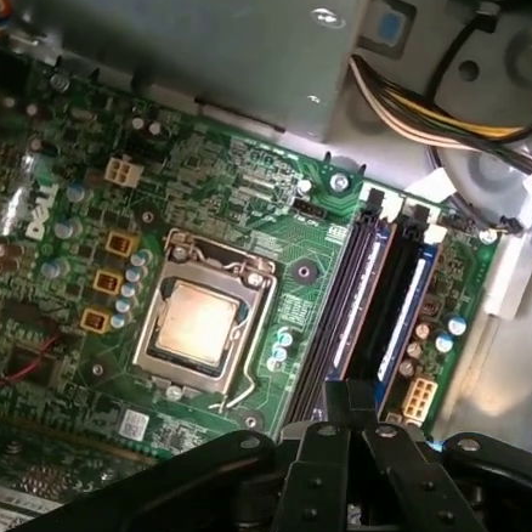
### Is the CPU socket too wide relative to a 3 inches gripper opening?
No

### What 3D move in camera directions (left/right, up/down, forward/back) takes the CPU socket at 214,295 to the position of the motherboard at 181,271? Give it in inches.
left 0.6, up 0.4, back 0.0

